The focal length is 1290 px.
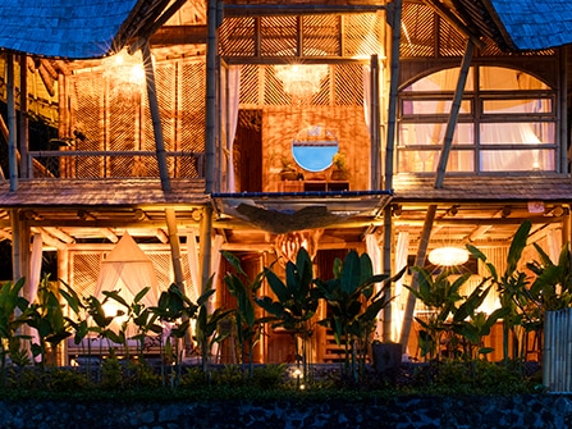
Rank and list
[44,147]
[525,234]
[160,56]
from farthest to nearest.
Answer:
[44,147]
[160,56]
[525,234]

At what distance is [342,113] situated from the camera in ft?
60.7

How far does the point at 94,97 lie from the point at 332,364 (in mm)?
6203

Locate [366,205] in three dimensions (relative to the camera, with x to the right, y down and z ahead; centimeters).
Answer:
(94, -11, 1508)

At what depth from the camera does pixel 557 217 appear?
57.9 feet

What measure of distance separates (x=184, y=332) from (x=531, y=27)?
622 cm

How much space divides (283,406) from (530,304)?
141 inches

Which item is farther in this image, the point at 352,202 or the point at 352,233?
the point at 352,233

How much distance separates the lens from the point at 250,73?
1837 cm

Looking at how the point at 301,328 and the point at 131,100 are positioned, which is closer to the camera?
the point at 301,328

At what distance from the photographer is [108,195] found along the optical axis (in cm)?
1645

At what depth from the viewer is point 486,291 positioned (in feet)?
47.7

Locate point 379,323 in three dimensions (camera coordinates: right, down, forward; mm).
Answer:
(1194, 1388, 16558)

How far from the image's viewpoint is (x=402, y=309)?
17136 mm

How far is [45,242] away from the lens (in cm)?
1878

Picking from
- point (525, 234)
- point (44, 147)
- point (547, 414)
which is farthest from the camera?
point (44, 147)

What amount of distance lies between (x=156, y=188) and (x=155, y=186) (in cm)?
12

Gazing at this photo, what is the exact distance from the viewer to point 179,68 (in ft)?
60.2

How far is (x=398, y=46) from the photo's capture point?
1547 cm

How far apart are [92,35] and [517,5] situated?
5684mm

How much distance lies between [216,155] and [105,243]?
4718 millimetres

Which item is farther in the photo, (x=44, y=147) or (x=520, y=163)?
(x=44, y=147)

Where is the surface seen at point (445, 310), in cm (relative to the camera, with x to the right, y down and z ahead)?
(180, 107, 1455)
